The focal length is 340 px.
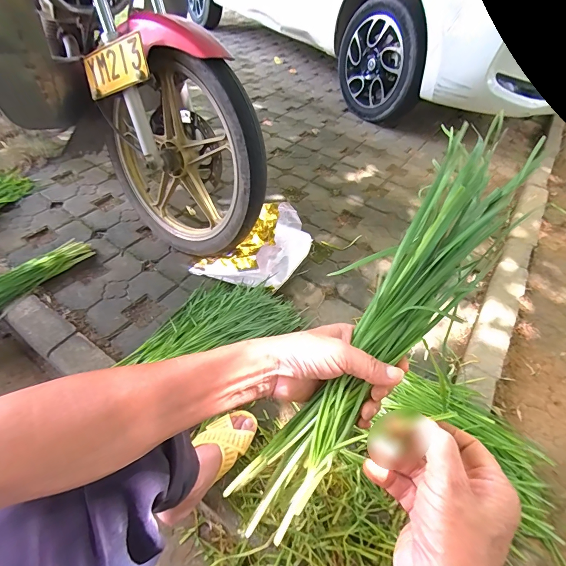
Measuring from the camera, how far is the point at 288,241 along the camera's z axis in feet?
3.468

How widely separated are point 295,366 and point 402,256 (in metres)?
0.137

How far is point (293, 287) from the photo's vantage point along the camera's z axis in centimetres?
101.1

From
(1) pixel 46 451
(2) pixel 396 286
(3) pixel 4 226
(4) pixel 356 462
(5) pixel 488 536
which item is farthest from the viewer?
(3) pixel 4 226

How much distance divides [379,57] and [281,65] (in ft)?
3.130

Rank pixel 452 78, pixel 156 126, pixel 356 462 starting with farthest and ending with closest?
pixel 452 78, pixel 156 126, pixel 356 462

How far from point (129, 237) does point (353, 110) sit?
1427 millimetres

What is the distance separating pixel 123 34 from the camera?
0.741m

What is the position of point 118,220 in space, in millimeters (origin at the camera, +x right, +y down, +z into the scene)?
(-564, -214, 1169)

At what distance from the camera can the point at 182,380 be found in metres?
0.270

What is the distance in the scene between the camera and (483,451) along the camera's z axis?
0.239 m

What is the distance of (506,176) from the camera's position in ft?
5.265

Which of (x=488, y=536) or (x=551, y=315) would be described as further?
(x=551, y=315)

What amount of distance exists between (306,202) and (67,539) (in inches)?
47.17

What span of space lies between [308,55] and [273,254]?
7.036 ft

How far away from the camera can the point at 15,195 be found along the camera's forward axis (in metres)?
1.198

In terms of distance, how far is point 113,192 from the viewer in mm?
1276

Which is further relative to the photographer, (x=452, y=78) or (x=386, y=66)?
(x=386, y=66)

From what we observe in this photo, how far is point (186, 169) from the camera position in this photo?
93.9 cm

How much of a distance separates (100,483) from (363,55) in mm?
1979

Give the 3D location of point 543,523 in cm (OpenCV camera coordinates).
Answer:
(45.8, 42.3, 59.9)

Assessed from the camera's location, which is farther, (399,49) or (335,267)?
(399,49)

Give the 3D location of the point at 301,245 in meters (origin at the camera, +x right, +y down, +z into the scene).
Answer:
(0.058, -0.118, 1.070)
